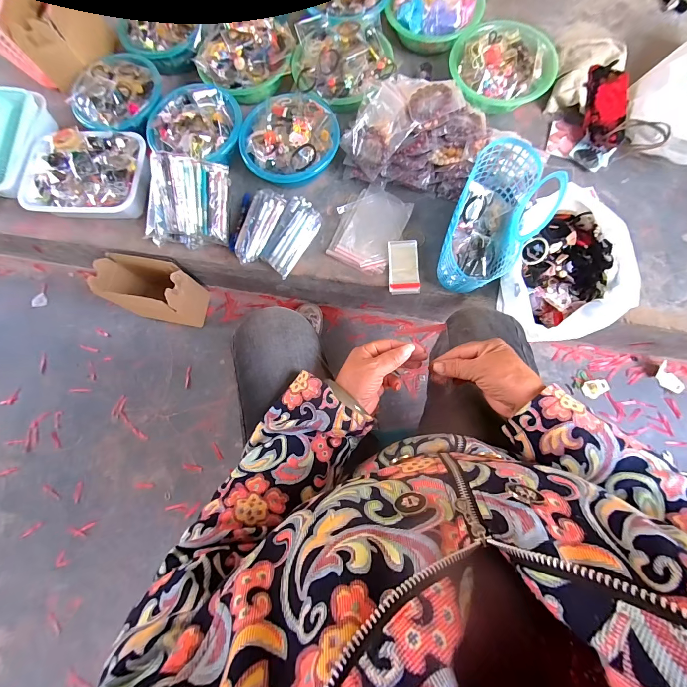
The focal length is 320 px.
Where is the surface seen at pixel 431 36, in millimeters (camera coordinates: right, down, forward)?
(217, -752, 794)

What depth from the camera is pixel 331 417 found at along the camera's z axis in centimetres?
34.6

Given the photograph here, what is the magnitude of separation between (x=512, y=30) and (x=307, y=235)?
2.350ft

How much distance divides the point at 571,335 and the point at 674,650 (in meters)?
0.58

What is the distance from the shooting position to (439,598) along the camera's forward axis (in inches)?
5.57

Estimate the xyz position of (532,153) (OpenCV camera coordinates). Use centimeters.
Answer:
(35.7, -35.8, 61.2)

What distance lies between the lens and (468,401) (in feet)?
1.65

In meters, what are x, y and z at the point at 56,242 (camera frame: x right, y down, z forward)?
(-0.737, -0.260, 0.832)

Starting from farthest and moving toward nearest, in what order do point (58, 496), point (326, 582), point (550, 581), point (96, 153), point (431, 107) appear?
point (58, 496) → point (96, 153) → point (431, 107) → point (326, 582) → point (550, 581)

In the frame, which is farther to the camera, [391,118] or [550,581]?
[391,118]

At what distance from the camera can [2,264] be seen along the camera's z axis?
100.3cm

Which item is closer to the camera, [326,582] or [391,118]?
[326,582]

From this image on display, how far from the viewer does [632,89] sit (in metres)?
0.78

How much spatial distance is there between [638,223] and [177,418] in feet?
4.03

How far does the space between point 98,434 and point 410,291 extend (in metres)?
0.91

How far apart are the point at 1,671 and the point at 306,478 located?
1.19m

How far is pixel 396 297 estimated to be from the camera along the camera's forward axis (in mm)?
775

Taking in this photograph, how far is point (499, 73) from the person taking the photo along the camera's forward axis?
29.50 inches

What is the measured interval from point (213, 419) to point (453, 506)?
781mm

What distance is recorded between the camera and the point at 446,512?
220 mm

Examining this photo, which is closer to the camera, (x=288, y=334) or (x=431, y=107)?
(x=288, y=334)

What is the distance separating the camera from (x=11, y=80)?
963 millimetres

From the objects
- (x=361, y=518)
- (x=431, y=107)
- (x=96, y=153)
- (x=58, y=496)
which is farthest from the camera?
(x=58, y=496)
